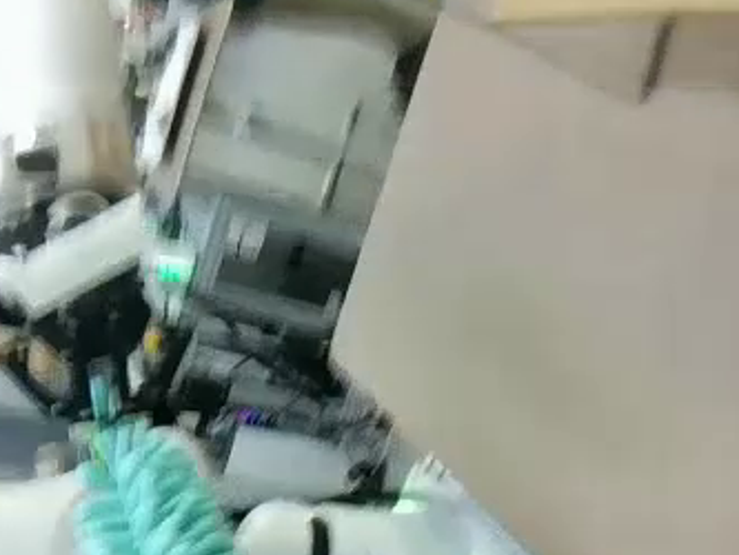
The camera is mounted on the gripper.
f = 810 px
Which is closer to the camera if you compare the spot at pixel (613, 478) and the spot at pixel (309, 298)?
1: the spot at pixel (309, 298) 2: the spot at pixel (613, 478)
-> 2
From the camera, how far is the spot at pixel (709, 231)?
1: 11.2 cm 2: 51.6 cm 3: 24.0 cm
-> 2
How far into the scene is the spot at pixel (92, 549), counting from the camera?
1: 17.3 cm 2: 77.6 cm 3: 36.6 cm
-> 3
Distance, the spot at pixel (178, 214) to the spot at pixel (673, 74)?
1: 58.6 cm 2: 374.2 cm 3: 201.7 cm 4: 108.8 cm
-> 3
How much distance separates the camera from the spot at pixel (178, 214)?
1: 136.1 cm 2: 242.5 cm 3: 432.0 cm
-> 2
